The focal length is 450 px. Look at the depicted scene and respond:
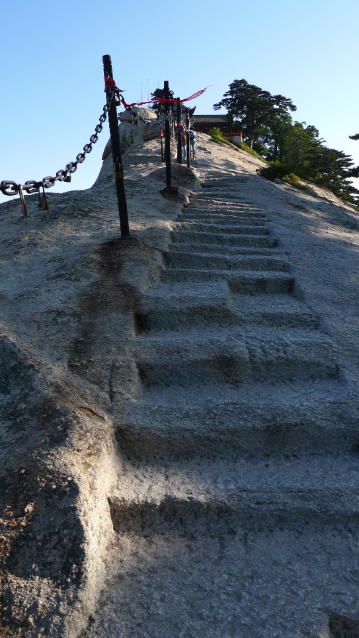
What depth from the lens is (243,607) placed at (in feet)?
7.38

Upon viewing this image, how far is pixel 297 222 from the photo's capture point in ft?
25.1

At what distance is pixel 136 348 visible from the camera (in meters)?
3.68

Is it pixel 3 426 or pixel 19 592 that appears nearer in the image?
pixel 19 592

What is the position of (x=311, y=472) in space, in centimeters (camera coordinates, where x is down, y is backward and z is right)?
(102, -300, 88)

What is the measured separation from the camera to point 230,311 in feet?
14.4

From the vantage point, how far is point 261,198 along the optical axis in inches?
375

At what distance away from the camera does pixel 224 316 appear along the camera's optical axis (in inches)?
171

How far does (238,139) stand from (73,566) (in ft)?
98.4

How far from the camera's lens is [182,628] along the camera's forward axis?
2.14 meters

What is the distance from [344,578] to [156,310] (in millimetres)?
2557

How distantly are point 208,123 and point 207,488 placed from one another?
129 ft

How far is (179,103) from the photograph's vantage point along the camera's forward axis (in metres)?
10.1

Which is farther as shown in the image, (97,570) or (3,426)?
(3,426)

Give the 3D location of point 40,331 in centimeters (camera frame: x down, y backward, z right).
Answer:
(11, -380, -118)

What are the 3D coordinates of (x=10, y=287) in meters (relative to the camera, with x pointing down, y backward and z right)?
(-0.34, -4.79, -1.81)

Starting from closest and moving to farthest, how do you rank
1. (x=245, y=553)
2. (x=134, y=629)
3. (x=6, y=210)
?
(x=134, y=629) → (x=245, y=553) → (x=6, y=210)

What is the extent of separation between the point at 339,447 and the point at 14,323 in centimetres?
284

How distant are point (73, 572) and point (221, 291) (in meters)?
3.04

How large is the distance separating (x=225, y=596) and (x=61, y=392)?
1582mm

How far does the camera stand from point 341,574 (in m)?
2.45

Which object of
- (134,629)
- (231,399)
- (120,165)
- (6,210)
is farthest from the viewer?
(6,210)

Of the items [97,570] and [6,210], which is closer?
[97,570]
